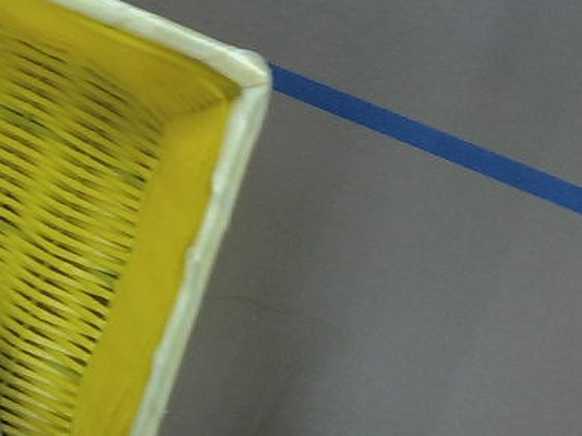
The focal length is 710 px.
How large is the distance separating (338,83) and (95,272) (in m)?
0.131

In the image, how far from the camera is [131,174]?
29.1 centimetres

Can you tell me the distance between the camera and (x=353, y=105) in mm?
300

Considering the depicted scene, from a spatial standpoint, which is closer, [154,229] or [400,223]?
[154,229]

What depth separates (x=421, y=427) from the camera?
1.040ft

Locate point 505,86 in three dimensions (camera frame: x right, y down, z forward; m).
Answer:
(0.088, -0.054, 0.299)

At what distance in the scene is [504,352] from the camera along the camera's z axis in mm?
313

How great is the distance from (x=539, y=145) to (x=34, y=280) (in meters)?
0.220

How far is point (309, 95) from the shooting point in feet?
0.983

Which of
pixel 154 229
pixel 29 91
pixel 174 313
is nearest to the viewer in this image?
pixel 174 313

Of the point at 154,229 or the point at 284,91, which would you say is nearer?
the point at 154,229

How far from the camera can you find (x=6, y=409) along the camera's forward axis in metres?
0.311

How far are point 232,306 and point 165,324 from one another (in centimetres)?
7.6

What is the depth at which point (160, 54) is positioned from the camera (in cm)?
22.9

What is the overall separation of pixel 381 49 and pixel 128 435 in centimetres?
18.1

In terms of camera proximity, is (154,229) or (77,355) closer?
(154,229)

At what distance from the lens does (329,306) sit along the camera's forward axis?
31.1 centimetres

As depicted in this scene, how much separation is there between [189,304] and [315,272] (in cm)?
8.7

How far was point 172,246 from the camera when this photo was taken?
9.74 inches

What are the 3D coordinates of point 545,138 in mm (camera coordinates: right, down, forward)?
(104, -33, 302)

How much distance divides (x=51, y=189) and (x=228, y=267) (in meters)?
0.083

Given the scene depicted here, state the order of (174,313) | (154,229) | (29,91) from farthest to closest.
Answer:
(29,91) > (154,229) > (174,313)

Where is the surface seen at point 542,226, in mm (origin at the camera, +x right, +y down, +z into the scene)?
(103, 3, 306)
